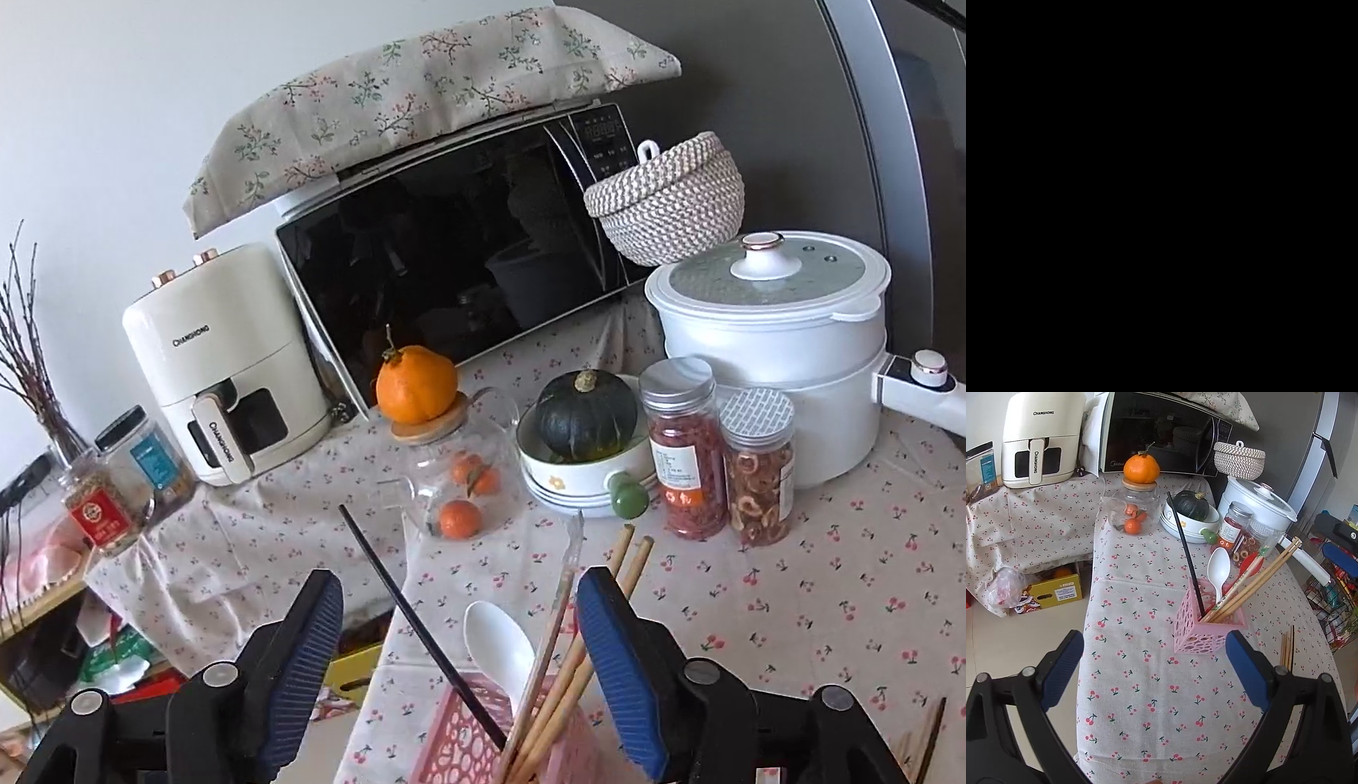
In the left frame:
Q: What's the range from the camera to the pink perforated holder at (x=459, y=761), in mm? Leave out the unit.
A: 219
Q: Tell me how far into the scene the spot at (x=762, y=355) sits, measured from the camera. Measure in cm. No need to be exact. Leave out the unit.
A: 32
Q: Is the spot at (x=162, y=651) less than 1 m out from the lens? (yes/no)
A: Yes.
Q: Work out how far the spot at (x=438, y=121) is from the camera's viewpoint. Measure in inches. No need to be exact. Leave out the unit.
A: 19
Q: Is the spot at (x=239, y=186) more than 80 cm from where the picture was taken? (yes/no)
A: No.
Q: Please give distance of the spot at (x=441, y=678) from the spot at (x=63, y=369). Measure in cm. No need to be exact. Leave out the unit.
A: 87
